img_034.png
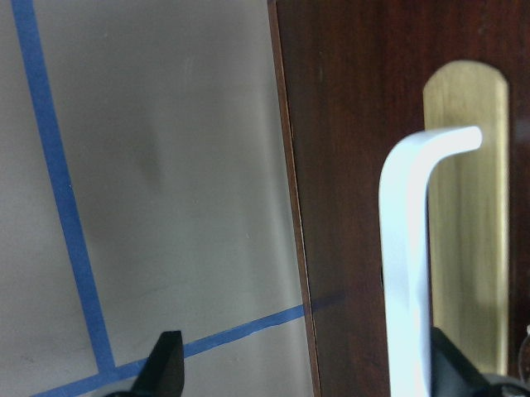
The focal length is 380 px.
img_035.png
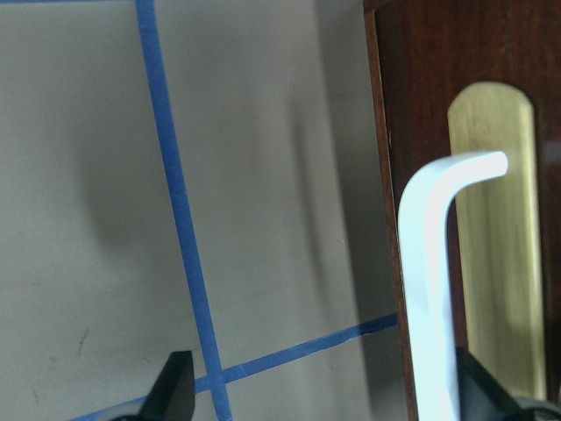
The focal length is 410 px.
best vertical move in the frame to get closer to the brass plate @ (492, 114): up
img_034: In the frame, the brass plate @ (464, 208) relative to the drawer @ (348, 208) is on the right.
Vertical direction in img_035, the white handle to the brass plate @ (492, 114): up.
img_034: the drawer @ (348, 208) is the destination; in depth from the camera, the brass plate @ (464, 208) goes farther
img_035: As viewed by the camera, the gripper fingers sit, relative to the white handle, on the left.
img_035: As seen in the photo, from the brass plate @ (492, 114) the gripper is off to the left.
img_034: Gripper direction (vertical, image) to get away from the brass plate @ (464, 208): down.
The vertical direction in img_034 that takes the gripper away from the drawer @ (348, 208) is down.
